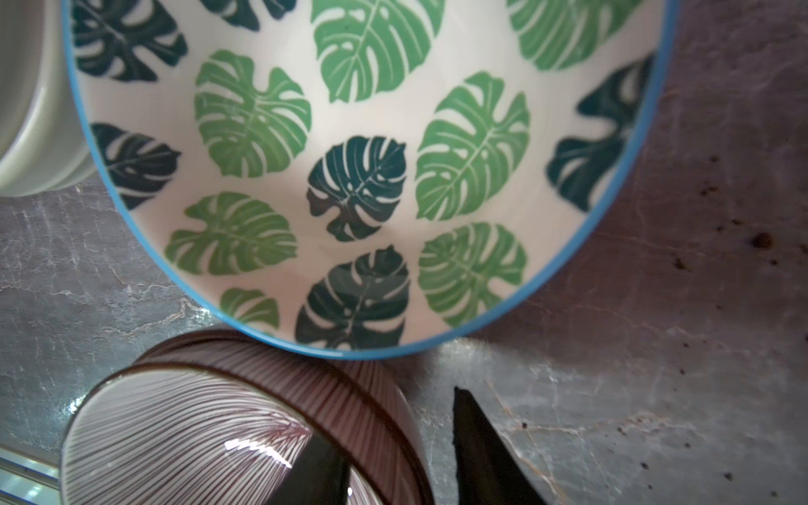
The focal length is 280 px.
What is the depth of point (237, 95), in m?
0.094
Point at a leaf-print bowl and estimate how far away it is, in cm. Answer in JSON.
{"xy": [363, 165], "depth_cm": 10.2}
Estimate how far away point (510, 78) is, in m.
0.079
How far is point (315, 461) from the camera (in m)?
0.066
